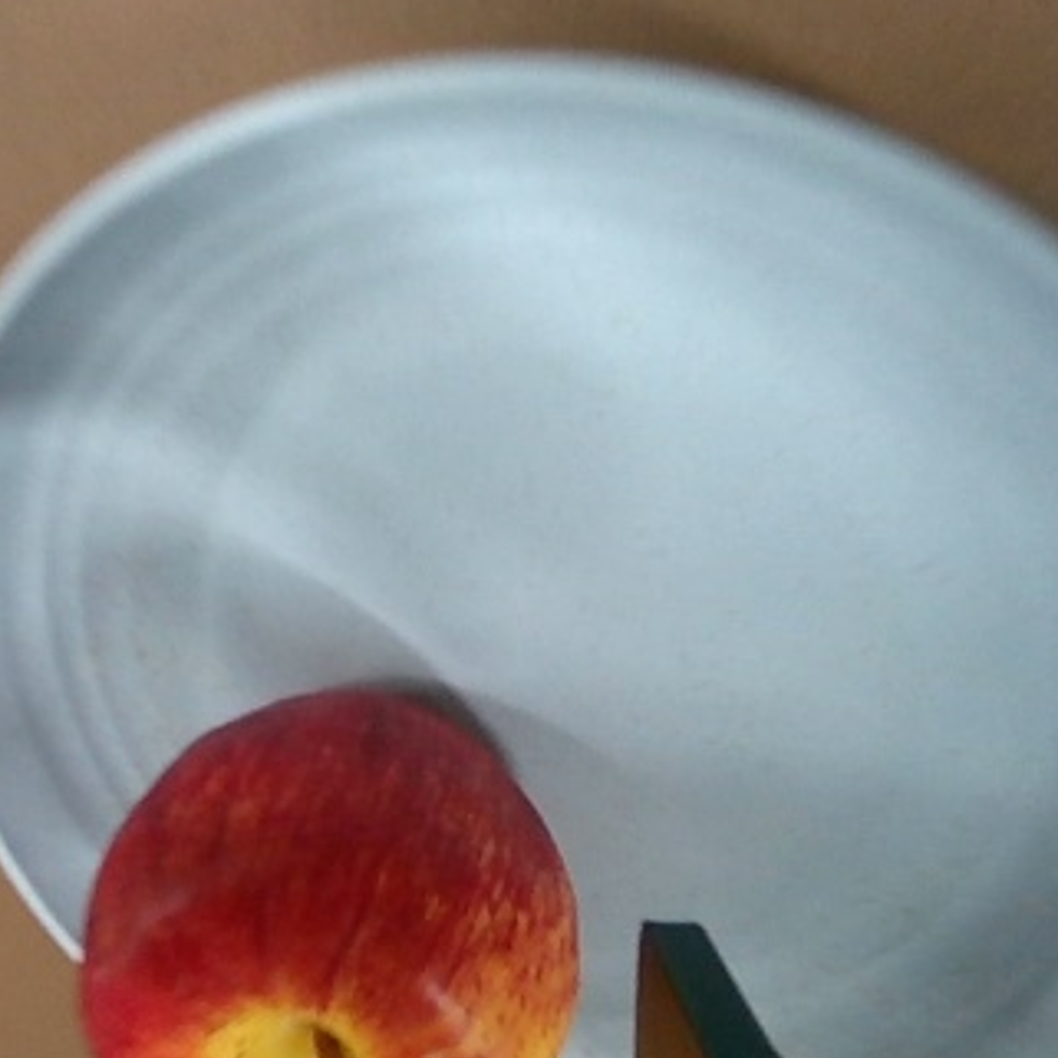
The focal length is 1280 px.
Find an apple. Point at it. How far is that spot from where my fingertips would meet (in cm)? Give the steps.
Where the fingertips would meet: pixel (263, 994), depth ≈ 16.4 cm
Apple: pixel (327, 977), depth ≈ 16.4 cm
Forward = object depth - fingertip depth = 16.4 - 16.4 = 0.0 cm
Right of the fingertips ≈ 0.8 cm
Down from the fingertips ≈ -0.2 cm
Total distance = √(forward² + right² + down²) = √(0.0² + 0.8² + (-0.2)²) = 0.8 cm
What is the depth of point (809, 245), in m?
0.157
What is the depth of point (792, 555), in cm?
18.2
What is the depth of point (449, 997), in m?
0.163
